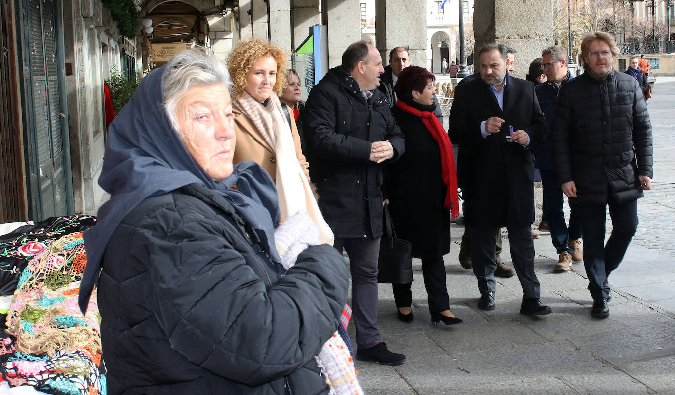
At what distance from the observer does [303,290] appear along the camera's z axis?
1552 mm

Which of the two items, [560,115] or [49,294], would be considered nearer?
[49,294]

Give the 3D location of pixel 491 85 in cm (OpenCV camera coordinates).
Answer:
(115, -84, 497)

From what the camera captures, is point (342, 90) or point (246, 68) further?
point (342, 90)

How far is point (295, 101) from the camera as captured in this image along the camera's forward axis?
5961 millimetres

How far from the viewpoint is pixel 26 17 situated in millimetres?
5719

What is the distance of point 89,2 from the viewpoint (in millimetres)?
9234

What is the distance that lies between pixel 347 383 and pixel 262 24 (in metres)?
17.9

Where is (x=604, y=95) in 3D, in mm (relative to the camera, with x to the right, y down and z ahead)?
(1913, -735, 4773)

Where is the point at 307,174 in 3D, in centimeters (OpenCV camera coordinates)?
(-17, -13, 376)

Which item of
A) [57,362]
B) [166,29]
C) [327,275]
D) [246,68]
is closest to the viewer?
[327,275]

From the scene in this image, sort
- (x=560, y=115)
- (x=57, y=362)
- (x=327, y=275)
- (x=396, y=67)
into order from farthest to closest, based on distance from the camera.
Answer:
(x=396, y=67) > (x=560, y=115) > (x=57, y=362) > (x=327, y=275)

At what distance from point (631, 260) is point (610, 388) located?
9.30 feet

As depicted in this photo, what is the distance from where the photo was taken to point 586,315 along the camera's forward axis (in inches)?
192

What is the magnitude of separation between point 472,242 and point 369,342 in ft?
4.82

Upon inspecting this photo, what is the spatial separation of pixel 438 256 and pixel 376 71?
4.60 ft

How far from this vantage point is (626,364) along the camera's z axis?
4012 mm

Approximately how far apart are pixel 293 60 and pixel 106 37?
539cm

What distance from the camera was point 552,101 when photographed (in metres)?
6.46

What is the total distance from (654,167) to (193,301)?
38.0 feet

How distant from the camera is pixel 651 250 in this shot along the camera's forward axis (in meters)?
6.55

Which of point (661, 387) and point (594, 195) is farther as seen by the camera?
point (594, 195)

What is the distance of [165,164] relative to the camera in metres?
1.59
